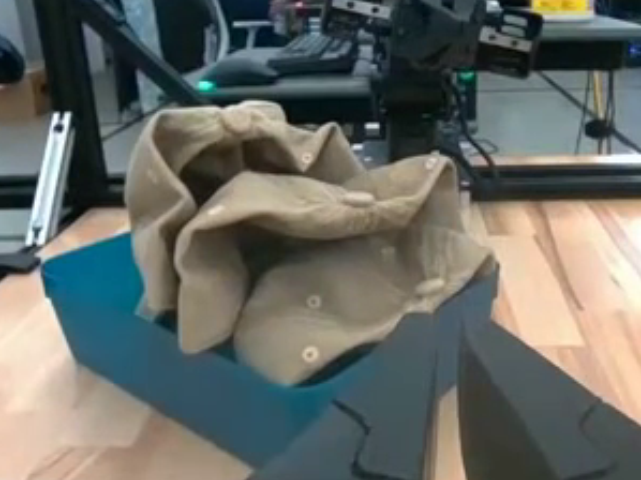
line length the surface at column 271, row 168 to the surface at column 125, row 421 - 6.8 inches.
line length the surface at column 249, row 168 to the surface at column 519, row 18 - 12.2 inches.
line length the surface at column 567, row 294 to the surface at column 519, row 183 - 9.5 inches.
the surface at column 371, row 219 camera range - 14.5 inches.
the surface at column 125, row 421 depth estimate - 16.5 inches.
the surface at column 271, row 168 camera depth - 16.2 inches.
